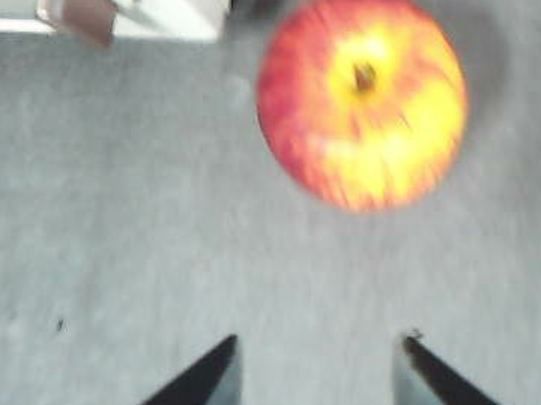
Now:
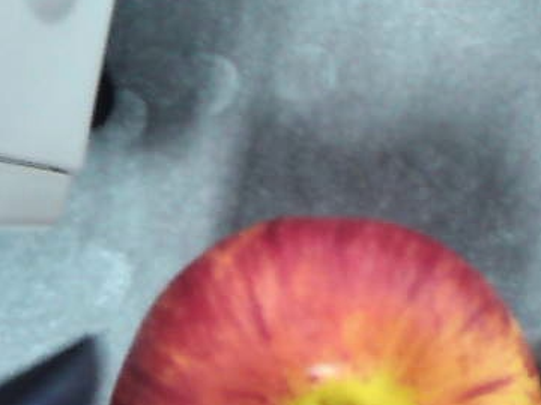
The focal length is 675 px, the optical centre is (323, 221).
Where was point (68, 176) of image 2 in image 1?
[226, 5]
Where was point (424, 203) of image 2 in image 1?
hidden
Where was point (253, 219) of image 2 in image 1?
hidden
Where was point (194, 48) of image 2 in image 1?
out of view
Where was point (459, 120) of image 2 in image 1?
out of view
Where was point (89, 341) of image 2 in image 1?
on the gripper
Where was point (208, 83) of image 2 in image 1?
out of view
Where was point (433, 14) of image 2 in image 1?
out of view
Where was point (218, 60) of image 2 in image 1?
out of view
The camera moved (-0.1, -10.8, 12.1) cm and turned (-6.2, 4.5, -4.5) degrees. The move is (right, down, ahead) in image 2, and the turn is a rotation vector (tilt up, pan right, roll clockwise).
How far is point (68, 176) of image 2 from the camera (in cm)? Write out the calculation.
Same point in image 1: (226, 5)
Lens distortion: small
Corrected for the turn = (226, 5) rotated by (6.2, -4.5, 4.5) degrees = (187, -92)
Disparity in y = -92 − 176 = -268 px
Pixels from centre = -92 − 221 = -313 px
Depth = (focal length × move down − pixels from centre × move ahead) / disparity = (675 × (-10.8) − (-313) × 12.1) / (-268) = (-7290 − (-3787.3)) / (-268) = -3502.7 / (-268) = 13.1 cm
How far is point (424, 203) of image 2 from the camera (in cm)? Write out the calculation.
Same point in image 1: hidden, so can't triangulate
Depth by eye ≈ 15.9 cm
